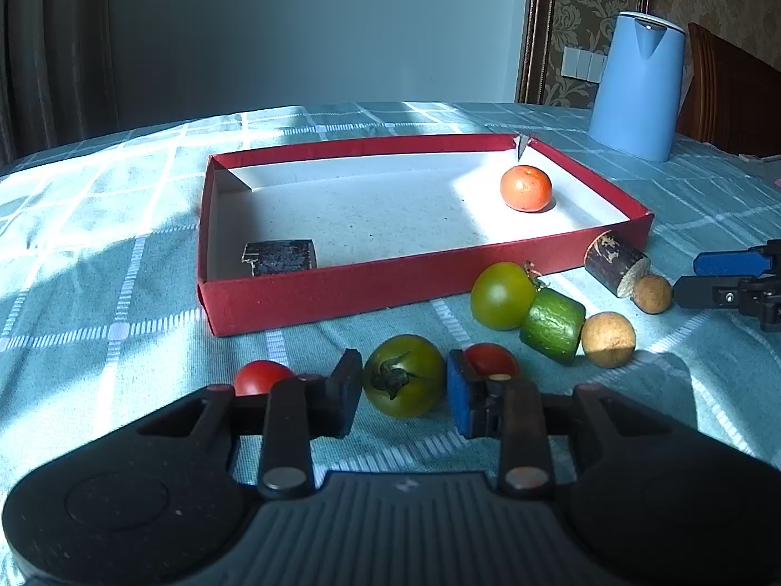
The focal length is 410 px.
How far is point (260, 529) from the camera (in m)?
0.047
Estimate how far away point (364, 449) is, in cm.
14.5
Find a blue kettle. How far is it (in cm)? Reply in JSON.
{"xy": [638, 96], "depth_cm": 52.7}
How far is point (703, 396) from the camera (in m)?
0.165
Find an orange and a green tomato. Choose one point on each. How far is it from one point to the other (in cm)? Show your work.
Orange: at (527, 189), depth ≈ 32.0 cm
Green tomato: at (502, 294), depth ≈ 19.9 cm
Gap in the image plane ≈ 8.9 cm
Depth gap = 32.0 - 19.9 = 12.1 cm
Distance = sqrt(gap in the image plane^2 + depth gap^2) = sqrt(8.9^2 + 12.1^2) = 15.0 cm
